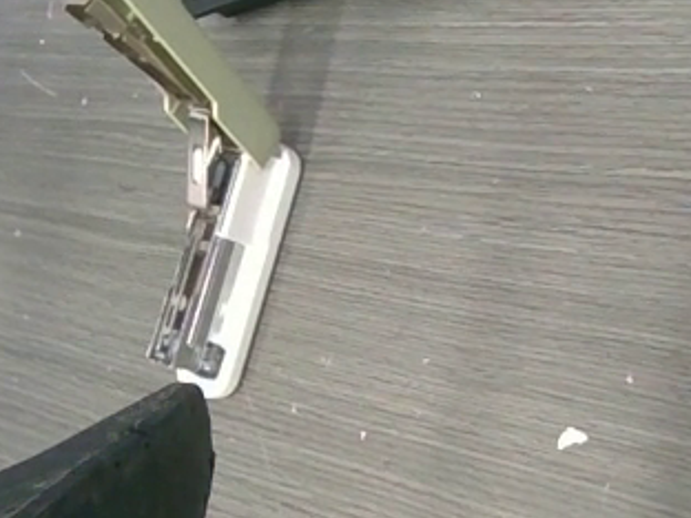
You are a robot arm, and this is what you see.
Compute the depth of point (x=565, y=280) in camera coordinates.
I'd estimate 31.2 centimeters.

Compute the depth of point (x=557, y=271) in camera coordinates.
I'd estimate 31.5 centimeters.

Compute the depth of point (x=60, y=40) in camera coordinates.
I'd estimate 51.6 centimeters.

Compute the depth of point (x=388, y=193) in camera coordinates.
I'd estimate 36.6 centimeters.

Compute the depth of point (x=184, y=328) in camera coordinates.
I'd estimate 37.3 centimeters.

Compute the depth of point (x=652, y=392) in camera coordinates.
I'd estimate 28.5 centimeters.

